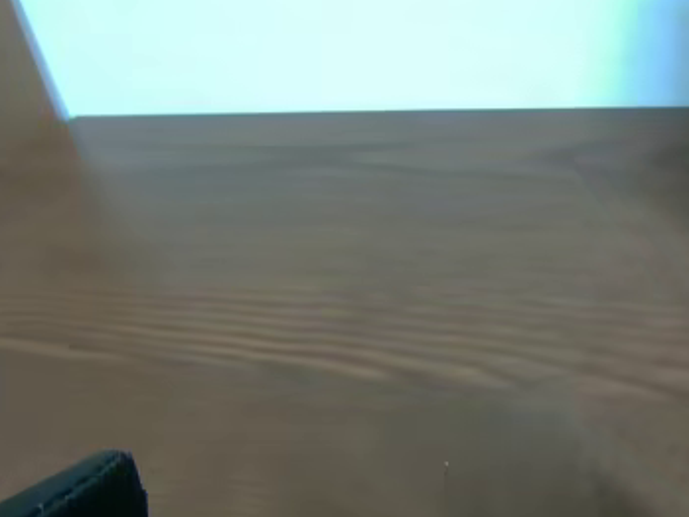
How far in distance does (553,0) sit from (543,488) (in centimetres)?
42.8

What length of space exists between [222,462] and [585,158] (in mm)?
351

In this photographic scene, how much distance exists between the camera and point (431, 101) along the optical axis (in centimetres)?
61.7

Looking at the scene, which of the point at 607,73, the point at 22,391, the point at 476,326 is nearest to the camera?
the point at 476,326

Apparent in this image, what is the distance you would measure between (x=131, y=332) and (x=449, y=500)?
0.227 meters

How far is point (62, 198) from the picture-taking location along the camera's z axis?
58.2cm

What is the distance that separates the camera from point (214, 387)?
352 mm

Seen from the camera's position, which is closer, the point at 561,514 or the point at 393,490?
the point at 561,514

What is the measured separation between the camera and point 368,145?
1.881 ft

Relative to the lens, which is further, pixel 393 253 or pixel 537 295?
pixel 393 253

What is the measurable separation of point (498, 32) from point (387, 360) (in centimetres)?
35.4

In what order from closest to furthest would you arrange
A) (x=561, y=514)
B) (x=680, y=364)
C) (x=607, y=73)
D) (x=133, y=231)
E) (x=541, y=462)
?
(x=561, y=514)
(x=541, y=462)
(x=680, y=364)
(x=133, y=231)
(x=607, y=73)

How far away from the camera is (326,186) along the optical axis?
52.1 cm

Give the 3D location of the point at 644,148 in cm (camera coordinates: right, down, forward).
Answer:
(24.2, -8.9, 48.7)

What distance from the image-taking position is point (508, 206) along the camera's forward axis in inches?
17.65

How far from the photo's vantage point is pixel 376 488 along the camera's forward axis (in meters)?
0.279

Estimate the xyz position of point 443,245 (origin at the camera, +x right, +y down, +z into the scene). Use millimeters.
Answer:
(66, -9, 423)

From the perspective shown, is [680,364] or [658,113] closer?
[680,364]

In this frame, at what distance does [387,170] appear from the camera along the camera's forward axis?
1.729 ft

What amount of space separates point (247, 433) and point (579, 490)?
6.22 inches

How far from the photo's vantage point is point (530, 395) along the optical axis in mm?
303

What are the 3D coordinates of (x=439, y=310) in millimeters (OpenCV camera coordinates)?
(56, 30, 369)

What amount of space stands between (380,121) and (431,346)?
1.053 feet
